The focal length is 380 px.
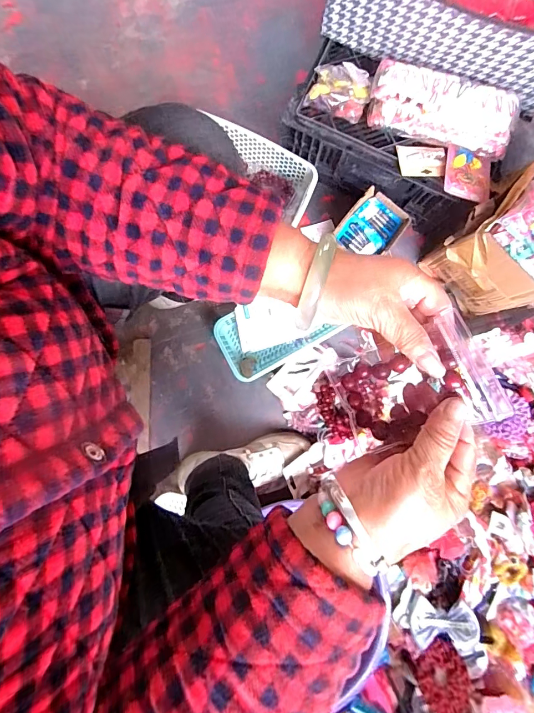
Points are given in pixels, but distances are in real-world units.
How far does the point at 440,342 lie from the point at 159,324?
23.98 inches

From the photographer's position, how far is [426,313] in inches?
10.83

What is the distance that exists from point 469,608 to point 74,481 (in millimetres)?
766

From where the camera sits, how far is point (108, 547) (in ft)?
0.883

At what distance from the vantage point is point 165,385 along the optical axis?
774mm

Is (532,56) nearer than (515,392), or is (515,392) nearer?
(532,56)

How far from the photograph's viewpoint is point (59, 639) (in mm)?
226

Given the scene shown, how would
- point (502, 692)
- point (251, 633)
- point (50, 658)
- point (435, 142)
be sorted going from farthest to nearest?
point (502, 692) > point (435, 142) > point (251, 633) > point (50, 658)

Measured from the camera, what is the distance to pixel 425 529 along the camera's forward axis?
9.78 inches

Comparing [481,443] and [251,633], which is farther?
[481,443]

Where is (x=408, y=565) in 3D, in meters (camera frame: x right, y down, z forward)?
(0.267, 0.367, 0.765)

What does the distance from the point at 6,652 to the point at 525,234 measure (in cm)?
63.6

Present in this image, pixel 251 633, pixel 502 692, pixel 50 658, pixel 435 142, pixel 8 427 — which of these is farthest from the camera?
pixel 502 692

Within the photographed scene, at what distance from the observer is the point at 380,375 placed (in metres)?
0.293

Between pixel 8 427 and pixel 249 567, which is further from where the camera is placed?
pixel 249 567

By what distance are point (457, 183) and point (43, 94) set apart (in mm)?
574

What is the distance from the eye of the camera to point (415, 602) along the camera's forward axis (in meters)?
0.754

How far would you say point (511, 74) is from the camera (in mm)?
486

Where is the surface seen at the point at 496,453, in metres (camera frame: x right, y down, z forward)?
(0.440, 0.172, 0.734)

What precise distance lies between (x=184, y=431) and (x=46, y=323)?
580 millimetres

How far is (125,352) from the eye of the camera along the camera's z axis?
0.765 meters

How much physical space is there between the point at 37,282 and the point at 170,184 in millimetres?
101

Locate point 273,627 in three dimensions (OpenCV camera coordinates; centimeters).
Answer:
(0.6, 14.3, 24.2)
